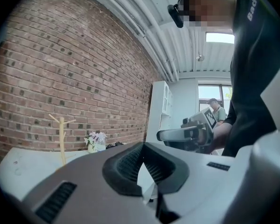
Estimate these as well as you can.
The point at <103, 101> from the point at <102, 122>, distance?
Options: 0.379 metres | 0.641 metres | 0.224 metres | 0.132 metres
0.224 metres
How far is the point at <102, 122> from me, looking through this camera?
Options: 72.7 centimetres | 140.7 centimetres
72.7 centimetres
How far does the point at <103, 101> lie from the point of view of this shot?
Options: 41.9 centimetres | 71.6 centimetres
71.6 centimetres
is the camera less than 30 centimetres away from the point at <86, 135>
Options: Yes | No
No
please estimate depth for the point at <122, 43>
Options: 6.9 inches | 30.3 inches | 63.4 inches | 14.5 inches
30.3 inches
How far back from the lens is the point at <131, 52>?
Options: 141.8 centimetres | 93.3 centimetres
93.3 centimetres
